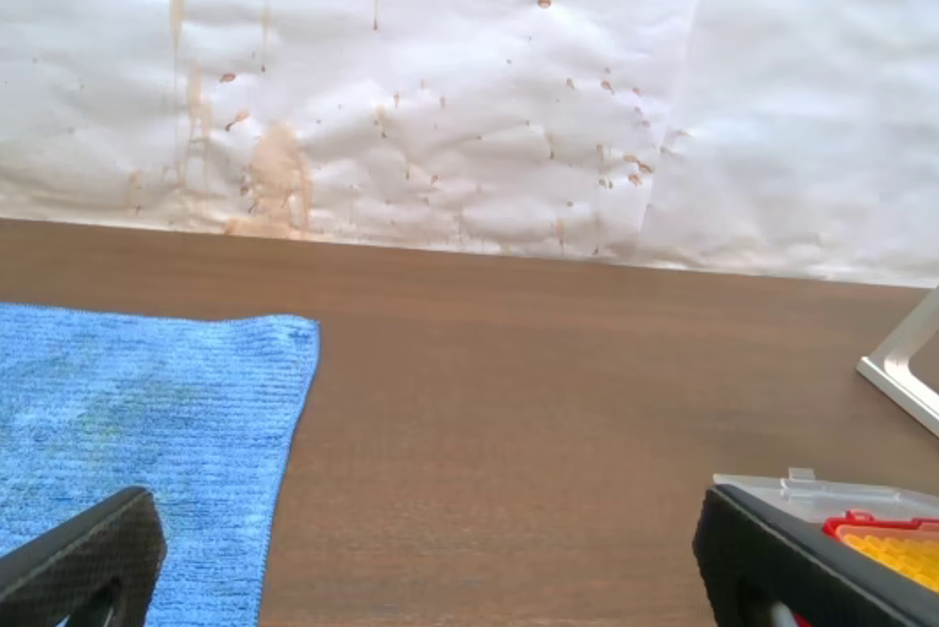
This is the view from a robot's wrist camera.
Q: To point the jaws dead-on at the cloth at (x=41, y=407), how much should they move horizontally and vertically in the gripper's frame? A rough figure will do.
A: Move the gripper 0.24 m to the left and 0.13 m down.
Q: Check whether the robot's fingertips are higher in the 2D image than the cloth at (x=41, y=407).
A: No.
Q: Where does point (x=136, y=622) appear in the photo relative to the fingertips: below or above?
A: In the photo, point (x=136, y=622) is below the fingertips.
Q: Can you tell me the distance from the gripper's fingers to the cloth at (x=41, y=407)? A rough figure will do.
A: That's about 0.34 m.
